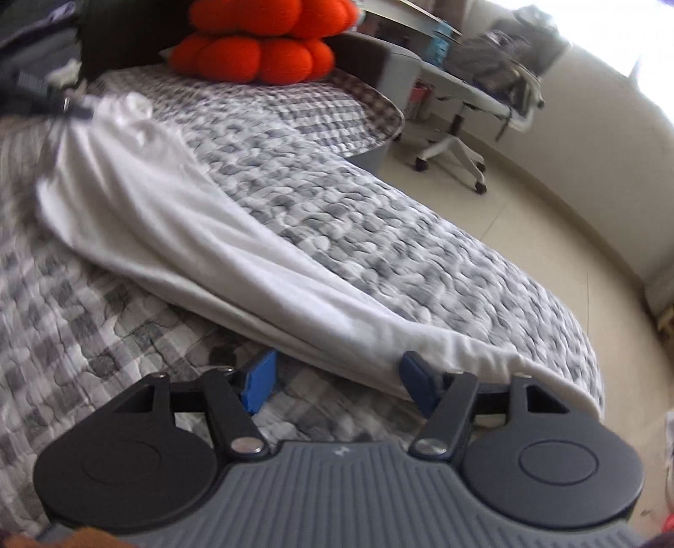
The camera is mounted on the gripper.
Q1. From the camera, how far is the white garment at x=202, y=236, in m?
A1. roughly 0.155 m

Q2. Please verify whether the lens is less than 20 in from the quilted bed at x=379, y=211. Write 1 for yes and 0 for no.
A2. 1

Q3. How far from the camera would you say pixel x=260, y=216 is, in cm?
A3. roughly 23.5 cm

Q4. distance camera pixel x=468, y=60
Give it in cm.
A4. roughly 105.3 cm

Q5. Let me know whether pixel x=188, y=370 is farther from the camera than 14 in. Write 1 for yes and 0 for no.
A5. 0

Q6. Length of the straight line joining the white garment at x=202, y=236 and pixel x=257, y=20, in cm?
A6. roughly 51.6 cm

